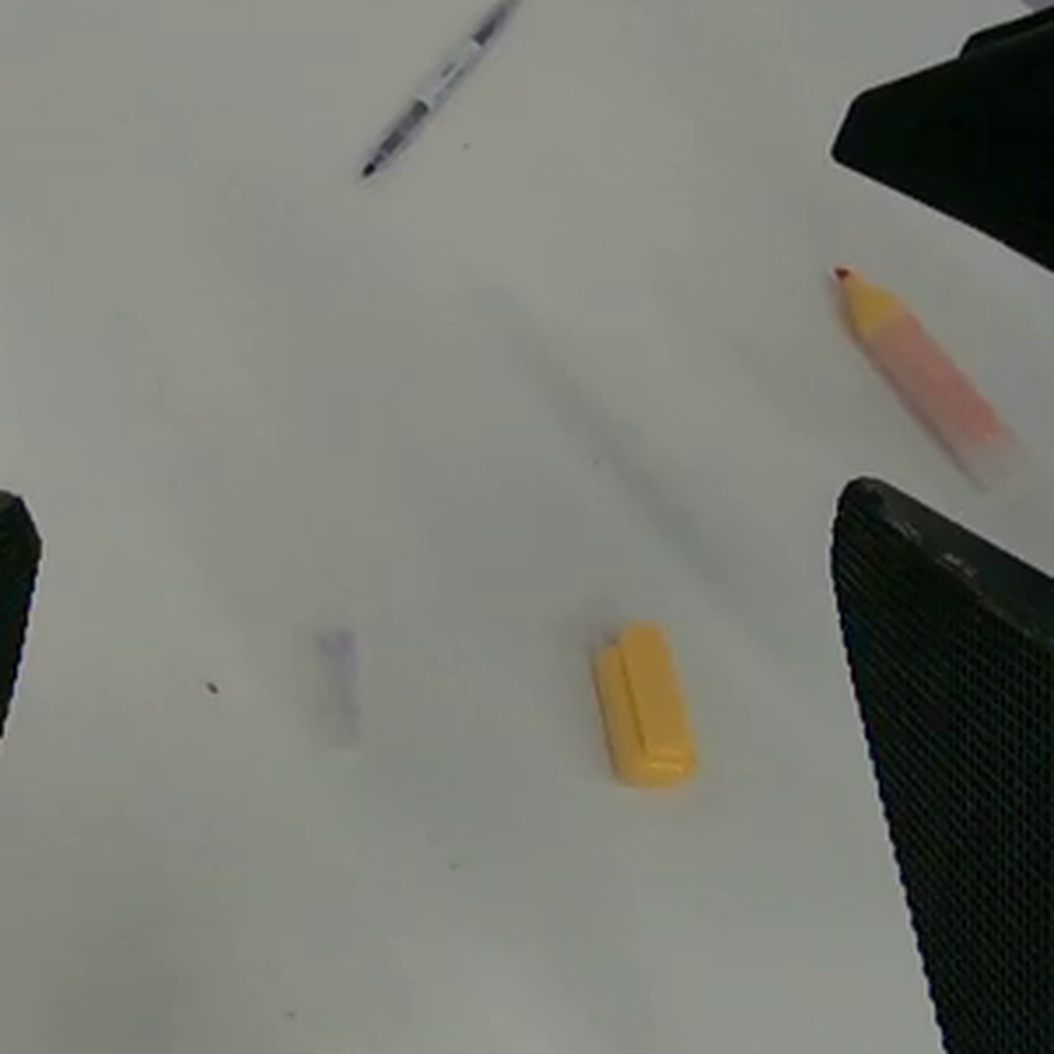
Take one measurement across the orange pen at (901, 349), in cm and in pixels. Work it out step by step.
Physical size ≈ 10.0 cm
Edge pixels: (834, 271), (1005, 470)
Size in the image = sqrt((1005 - 834)^2 + (470 - 271)^2) = 262 px
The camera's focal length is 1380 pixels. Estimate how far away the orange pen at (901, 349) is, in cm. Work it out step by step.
Depth = focal length * physical size / size in the image = 1380 * 10.0 / 262 = 52.7 cm
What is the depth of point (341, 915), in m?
0.35
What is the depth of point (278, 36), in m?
0.55
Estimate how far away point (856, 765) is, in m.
0.42
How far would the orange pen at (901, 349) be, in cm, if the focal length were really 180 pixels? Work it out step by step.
Depth = focal length * physical size / size in the image = 180 * 10.0 / 262 = 6.9 cm
